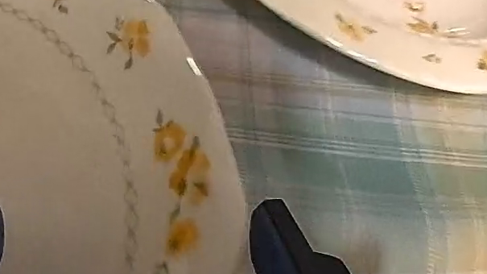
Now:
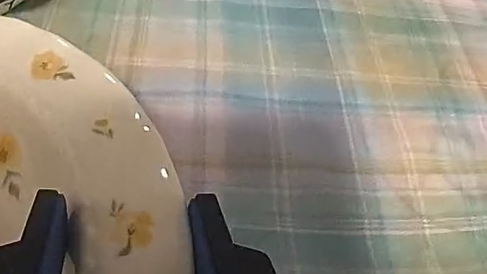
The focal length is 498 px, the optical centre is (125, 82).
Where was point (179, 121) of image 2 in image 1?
[221, 39]
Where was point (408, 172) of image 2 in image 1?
[433, 111]
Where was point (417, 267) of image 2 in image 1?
[446, 199]
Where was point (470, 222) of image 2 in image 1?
out of view
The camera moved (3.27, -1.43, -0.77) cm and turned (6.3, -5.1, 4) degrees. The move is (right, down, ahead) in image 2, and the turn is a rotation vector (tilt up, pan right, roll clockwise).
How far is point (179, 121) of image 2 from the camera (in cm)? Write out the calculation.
In image 1: (221, 39)
Lens distortion: small
With the camera's turn undone = (221, 39) rotated by (-6.3, 5.1, -4) degrees = (266, 85)
Disparity in x = 266 - 179 = 87 px
Pixels from centre = 266 - 125 = 141 px
Depth = (focal length · move right - pixels from centre · move ahead) / disparity = (498 · 3.27 - 141 · (-0.77)) / 87 = (1628.46 - (-108.57)) / 87 = 1737.03 / 87 = 20.0 cm
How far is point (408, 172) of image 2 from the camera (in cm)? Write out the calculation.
In image 1: (433, 111)
Lens distortion: too large to triangulate
Depth ≈ 17.1 cm
